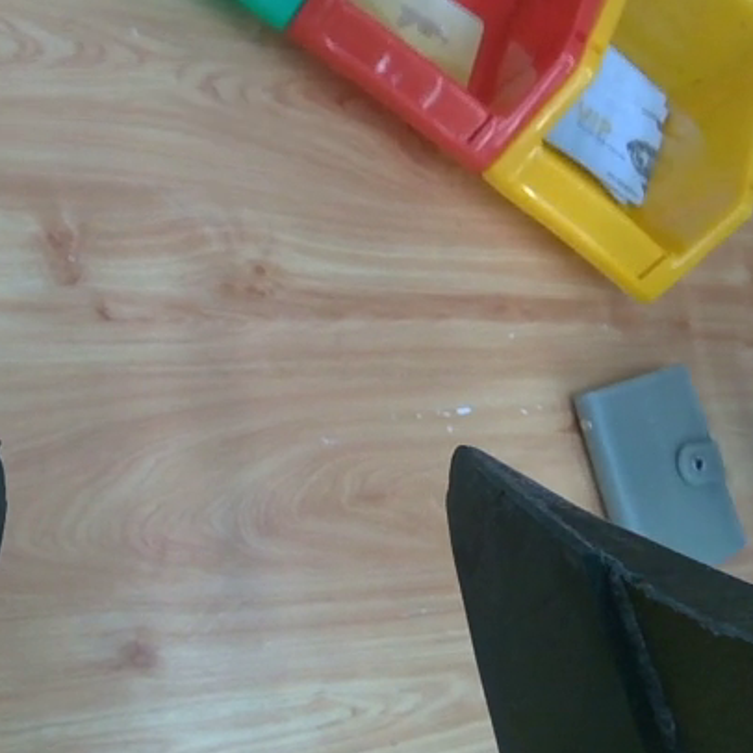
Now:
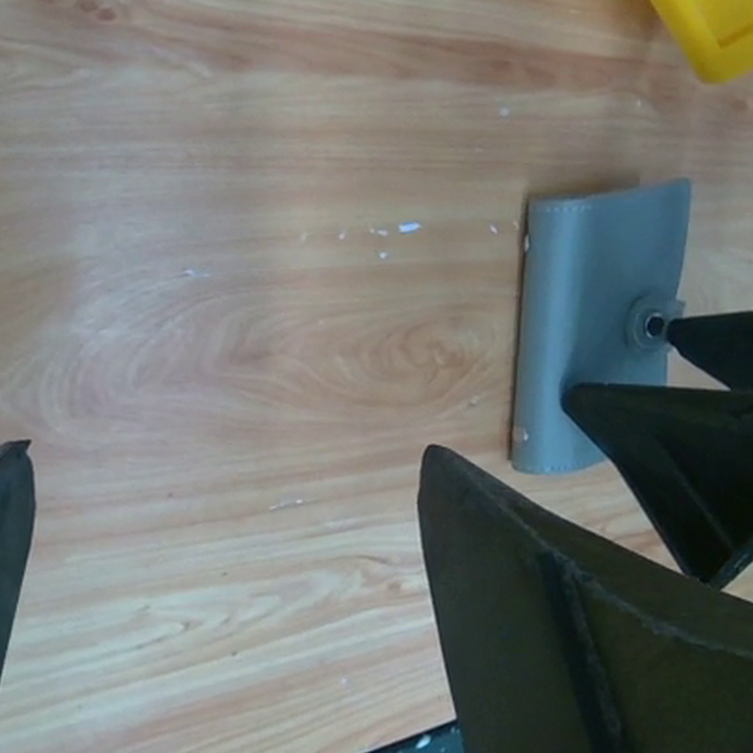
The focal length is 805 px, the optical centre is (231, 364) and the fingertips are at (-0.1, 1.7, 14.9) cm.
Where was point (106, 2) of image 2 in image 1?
[261, 287]
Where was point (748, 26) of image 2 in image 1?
[651, 265]
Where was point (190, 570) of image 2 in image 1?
[350, 662]
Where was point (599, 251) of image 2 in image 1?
[629, 420]
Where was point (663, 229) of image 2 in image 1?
[673, 400]
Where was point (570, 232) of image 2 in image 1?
[600, 410]
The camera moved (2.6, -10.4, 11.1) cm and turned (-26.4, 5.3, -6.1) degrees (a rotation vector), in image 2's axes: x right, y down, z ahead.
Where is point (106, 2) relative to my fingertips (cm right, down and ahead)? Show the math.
In image 1: (261, 287)
Lens distortion: small
Without the rotation = (261, 287) rotated by (26.4, -5.3, 6.1) degrees = (216, -136)
Shift in y = -136 - 2 = -138 px
Pixels from centre = -136 - 364 = -500 px
Depth = (focal length · move down - pixels from centre · move ahead) / shift = (805 · (-10.4) - (-500) · 11.1) / (-138) = (-8372 - (-5550)) / (-138) = -2822 / (-138) = 20.4 cm
Right of the camera = (x - centre x) · depth / focal length = (106 - 231) · 20.4 / 805 = -3.2 cm
Down from the camera = (y - centre y) · depth / focal length = (2 - 364) · 20.4 / 805 = -9.2 cm
From the fingertips = (right, down, depth) - fingertips = (-3.2, -9.2, 20.4) - (-0.1, 1.7, 14.9) = (-3.1, -10.9, 5.5) cm
Between the fingers? no
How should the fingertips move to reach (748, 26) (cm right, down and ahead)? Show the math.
In image 1: (651, 265)
Lens distortion: small
Without the rotation = (651, 265) rotated by (26.4, -5.3, 6.1) degrees = (650, -98)
Shift in y = -98 - 26 = -124 px
Pixels from centre = -98 - 364 = -462 px
Depth = (focal length · move down - pixels from centre · move ahead) / shift = (805 · (-10.4) - (-462) · 11.1) / (-124) = (-8372 - (-5128.2)) / (-124) = -3243.8 / (-124) = 26.2 cm
Right of the camera ≈ 17.1 cm
Down from the camera ≈ -11.1 cm
From the fingertips = (right, down, depth) - fingertips = (17.1, -11.1, 26.2) - (-0.1, 1.7, 14.9) = (17.2, -12.8, 11.3) cm
Between the fingers? no
